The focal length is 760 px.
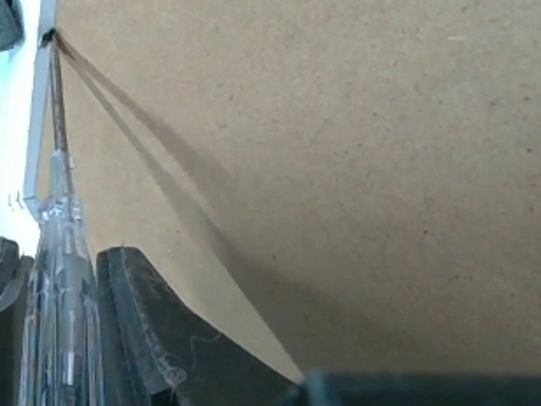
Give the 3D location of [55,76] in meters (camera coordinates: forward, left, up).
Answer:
(0.196, 0.057, 0.034)

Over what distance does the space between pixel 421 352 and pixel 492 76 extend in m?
0.04

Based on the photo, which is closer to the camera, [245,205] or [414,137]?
[414,137]

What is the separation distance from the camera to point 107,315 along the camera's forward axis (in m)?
0.11

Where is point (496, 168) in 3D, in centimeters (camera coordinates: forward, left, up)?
(10.1, -2.6, 0.4)

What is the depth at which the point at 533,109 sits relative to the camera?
95 mm

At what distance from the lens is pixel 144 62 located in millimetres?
161

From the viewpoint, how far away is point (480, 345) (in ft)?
0.36

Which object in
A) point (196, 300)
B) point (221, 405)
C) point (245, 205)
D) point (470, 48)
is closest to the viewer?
point (221, 405)

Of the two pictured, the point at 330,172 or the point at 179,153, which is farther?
the point at 179,153

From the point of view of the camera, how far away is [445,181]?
0.351ft

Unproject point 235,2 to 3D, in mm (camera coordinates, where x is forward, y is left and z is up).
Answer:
(131, 6, 34)

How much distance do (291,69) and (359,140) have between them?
17 mm

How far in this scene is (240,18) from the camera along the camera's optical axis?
13.1cm

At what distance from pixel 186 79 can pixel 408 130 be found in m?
0.06

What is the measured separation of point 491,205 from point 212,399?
0.152ft

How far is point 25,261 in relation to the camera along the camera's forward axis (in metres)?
0.12

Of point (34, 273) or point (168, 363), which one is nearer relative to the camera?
point (168, 363)

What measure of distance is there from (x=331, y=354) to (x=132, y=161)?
69mm

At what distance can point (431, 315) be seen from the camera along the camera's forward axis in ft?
0.38

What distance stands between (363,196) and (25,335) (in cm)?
5.4

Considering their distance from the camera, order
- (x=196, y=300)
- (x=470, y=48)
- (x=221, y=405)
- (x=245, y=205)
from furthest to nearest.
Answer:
(x=196, y=300), (x=245, y=205), (x=470, y=48), (x=221, y=405)

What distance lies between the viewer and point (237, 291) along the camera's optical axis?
15.5cm
